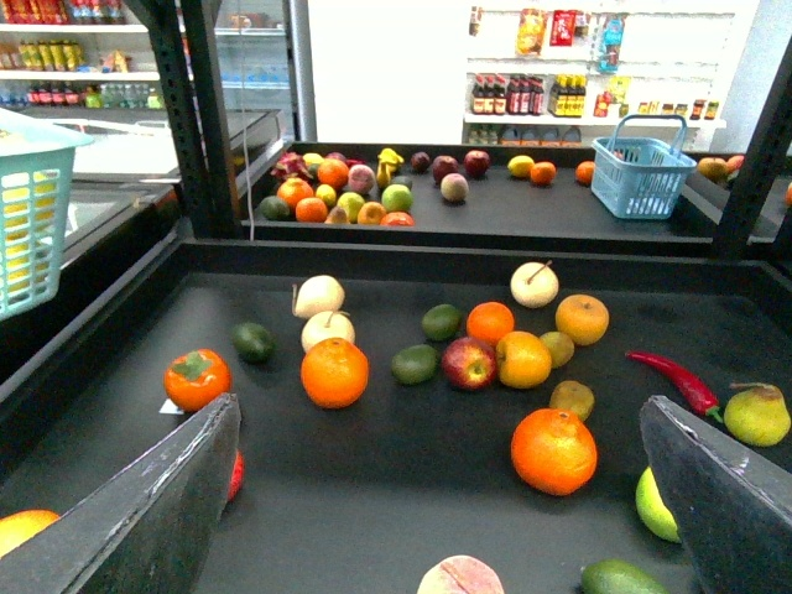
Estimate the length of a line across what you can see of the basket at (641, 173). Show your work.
True size ~ 30.6 cm
Edge pixels: (595, 167), (694, 167)
Apparent size = 694 - 595 = 99 px
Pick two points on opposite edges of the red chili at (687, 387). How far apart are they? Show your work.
True size ~ 15.0 cm
Edge pixels: (642, 351), (719, 413)
Apparent size = sqrt((719 - 642)**2 + (413 - 351)**2) = 99 px
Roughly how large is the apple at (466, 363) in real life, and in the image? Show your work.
True size ~ 8.4 cm
Edge pixels: (441, 363), (496, 363)
Apparent size = 496 - 441 = 55 px
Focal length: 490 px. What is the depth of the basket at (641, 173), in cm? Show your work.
Distance from the camera = focal length * true size / apparent size = 490 * 30.6 / 99 = 151.5 cm
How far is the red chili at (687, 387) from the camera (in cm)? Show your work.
Distance from the camera = focal length * true size / apparent size = 490 * 15.0 / 99 = 74.2 cm
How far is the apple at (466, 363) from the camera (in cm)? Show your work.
Distance from the camera = focal length * true size / apparent size = 490 * 8.4 / 55 = 74.8 cm
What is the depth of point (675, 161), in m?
1.52
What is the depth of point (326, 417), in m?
0.71
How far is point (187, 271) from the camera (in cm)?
108.6
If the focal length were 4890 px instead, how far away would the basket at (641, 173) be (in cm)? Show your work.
Distance from the camera = focal length * true size / apparent size = 4890 * 30.6 / 99 = 1511.5 cm
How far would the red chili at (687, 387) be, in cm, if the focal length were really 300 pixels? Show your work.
Distance from the camera = focal length * true size / apparent size = 300 * 15.0 / 99 = 45.5 cm
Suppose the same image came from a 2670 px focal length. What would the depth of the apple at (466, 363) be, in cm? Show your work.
Distance from the camera = focal length * true size / apparent size = 2670 * 8.4 / 55 = 407.8 cm
